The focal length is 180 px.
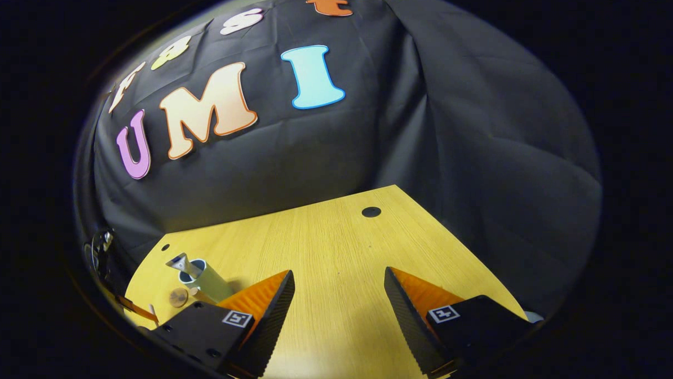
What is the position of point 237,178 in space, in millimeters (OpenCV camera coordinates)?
(-330, -46, 526)

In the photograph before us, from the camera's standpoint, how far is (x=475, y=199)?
1.647 feet

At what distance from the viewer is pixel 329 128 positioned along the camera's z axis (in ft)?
1.717

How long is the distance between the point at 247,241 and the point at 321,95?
1.807 ft

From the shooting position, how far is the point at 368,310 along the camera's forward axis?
0.214 m

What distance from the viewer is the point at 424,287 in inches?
3.80

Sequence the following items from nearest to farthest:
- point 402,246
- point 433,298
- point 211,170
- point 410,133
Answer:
point 433,298
point 402,246
point 211,170
point 410,133

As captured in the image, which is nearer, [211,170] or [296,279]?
[296,279]

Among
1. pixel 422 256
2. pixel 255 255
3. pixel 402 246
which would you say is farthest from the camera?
pixel 255 255

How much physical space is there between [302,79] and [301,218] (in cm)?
50.2

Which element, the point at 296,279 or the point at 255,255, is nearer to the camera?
the point at 296,279

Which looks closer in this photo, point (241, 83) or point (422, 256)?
point (422, 256)

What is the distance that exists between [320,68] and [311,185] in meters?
0.453

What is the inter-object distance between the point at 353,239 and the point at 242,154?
43.9 centimetres

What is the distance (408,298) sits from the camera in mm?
86

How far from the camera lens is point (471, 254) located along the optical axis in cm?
25.5

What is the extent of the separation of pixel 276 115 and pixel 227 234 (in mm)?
472

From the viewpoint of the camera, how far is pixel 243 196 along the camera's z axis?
55.7 centimetres

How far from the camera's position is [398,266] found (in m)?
0.291

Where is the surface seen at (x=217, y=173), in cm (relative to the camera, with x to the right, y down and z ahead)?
(-39.9, -6.5, 50.2)

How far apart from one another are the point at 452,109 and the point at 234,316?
0.728 m

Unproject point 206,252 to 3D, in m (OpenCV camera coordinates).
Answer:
(-0.411, 0.218, 0.417)

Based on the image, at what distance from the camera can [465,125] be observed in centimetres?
44.3
